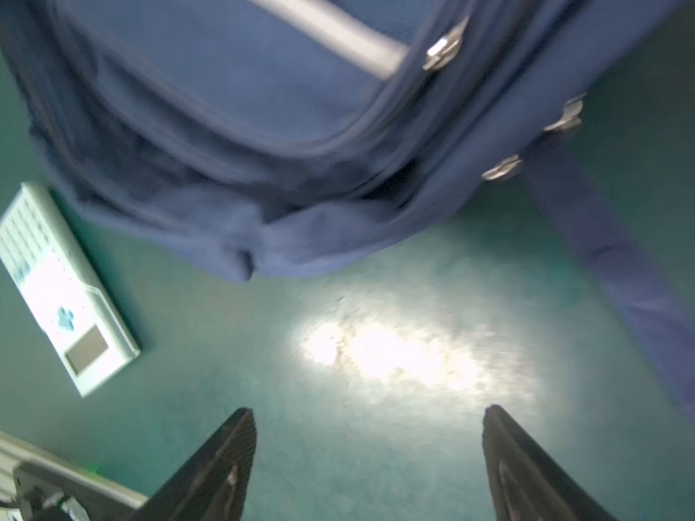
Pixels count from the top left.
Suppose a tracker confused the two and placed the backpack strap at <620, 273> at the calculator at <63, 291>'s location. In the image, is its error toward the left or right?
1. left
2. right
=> 1. left
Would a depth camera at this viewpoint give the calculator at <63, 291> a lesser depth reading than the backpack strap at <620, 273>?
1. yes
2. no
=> 2. no
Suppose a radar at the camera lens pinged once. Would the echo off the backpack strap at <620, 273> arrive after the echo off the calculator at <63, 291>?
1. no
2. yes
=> 1. no
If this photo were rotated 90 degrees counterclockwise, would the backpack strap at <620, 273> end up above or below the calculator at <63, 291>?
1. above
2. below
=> 1. above
